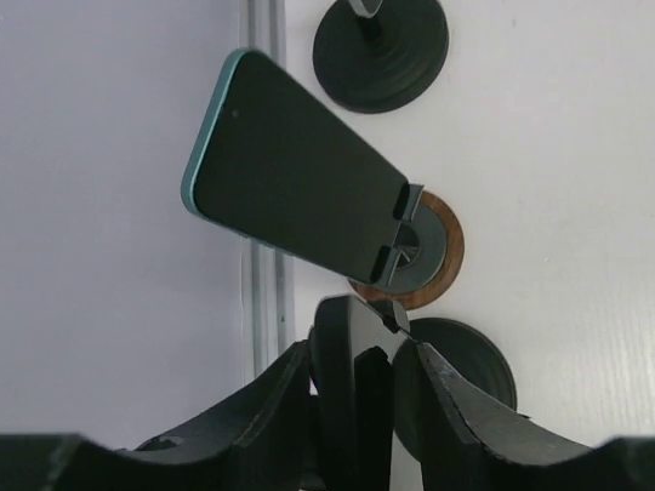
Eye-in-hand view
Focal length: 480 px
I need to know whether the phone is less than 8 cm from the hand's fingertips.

no

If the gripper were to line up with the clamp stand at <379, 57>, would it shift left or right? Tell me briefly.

Relative to my fingers, the clamp stand at <379, 57> is on my right.

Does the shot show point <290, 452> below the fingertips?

Yes.

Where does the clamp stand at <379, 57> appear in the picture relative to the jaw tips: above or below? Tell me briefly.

The clamp stand at <379, 57> appears above the jaw tips in the picture.

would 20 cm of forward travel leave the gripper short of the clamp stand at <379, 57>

yes

